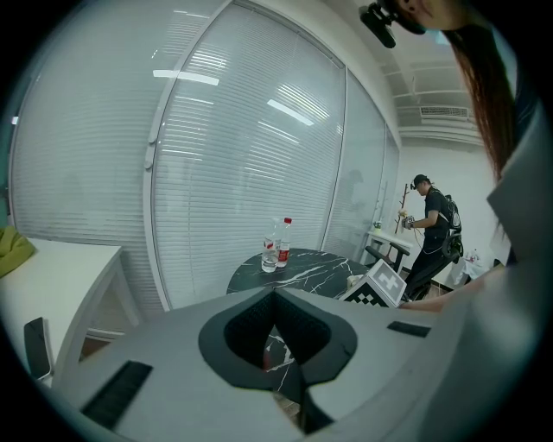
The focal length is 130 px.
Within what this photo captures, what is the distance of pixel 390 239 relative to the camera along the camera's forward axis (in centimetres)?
129.2

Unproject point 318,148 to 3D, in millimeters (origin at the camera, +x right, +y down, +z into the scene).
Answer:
(268, -476, 763)

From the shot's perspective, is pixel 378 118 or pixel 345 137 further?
pixel 378 118

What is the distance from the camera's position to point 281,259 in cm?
56.6

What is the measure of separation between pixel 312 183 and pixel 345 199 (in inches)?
16.79

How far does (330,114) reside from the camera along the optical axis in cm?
73.7

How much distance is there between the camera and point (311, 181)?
0.809 m

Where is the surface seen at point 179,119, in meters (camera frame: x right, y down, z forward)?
(-0.393, -0.409, 0.369)

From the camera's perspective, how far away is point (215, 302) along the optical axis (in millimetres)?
75

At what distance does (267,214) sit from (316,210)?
39.2cm

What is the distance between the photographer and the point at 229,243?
63.6 cm

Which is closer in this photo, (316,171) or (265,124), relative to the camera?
(265,124)

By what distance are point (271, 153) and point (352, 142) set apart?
793 millimetres

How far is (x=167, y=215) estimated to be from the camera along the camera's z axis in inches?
17.82

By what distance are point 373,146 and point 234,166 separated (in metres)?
1.534

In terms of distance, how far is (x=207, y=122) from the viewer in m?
0.433

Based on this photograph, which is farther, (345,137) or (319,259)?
(345,137)

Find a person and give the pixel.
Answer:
[432,233]
